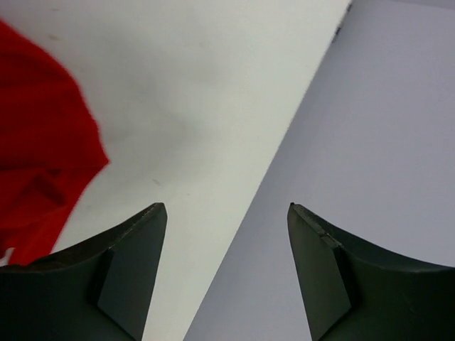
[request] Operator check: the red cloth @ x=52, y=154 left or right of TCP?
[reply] Left, as far as I can tell.
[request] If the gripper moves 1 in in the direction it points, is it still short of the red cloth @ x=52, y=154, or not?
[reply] no
